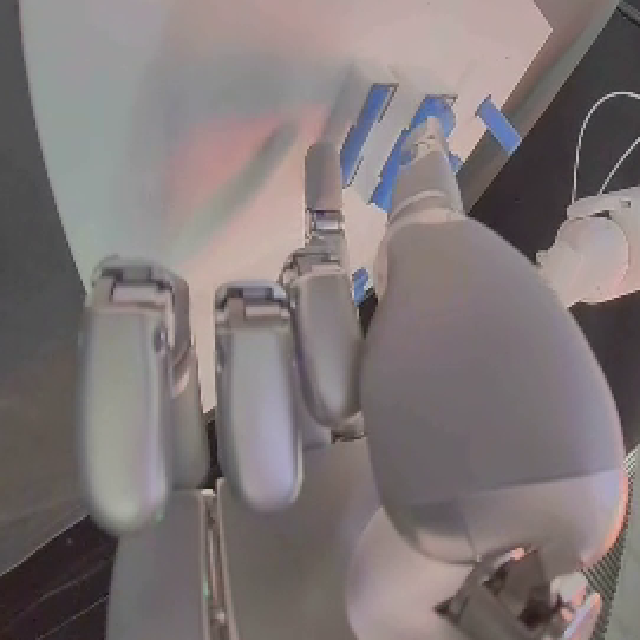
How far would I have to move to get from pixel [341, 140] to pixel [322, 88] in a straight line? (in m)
0.027 m.
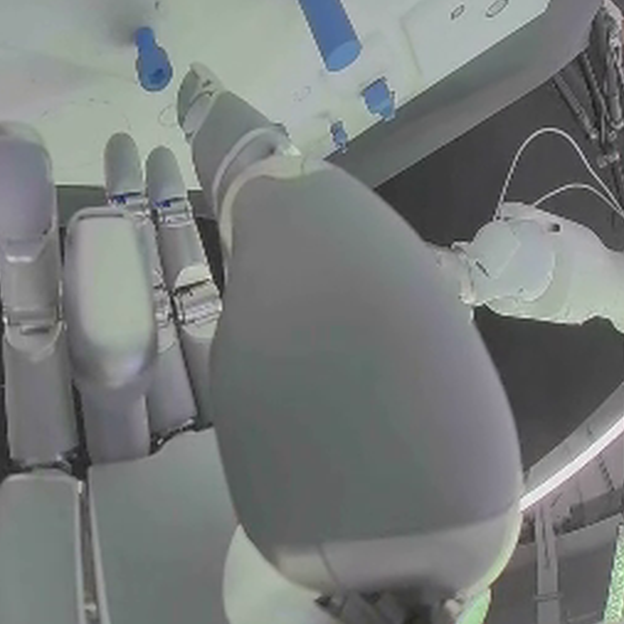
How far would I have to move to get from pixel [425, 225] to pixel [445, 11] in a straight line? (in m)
0.610 m.
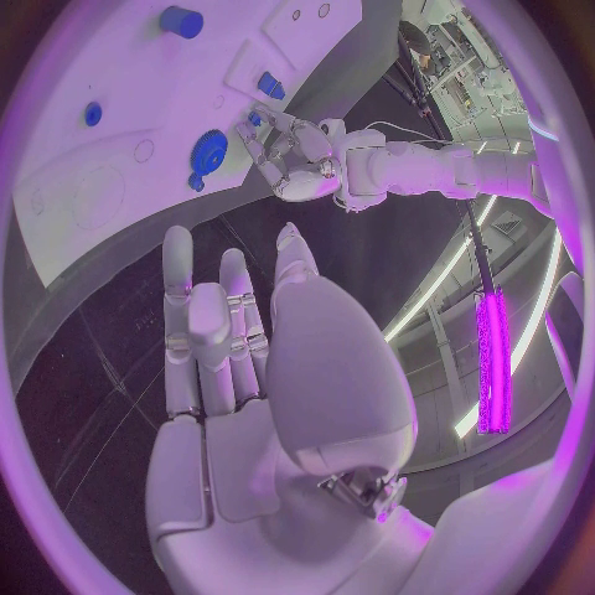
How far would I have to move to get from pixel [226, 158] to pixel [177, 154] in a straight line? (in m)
0.103 m.
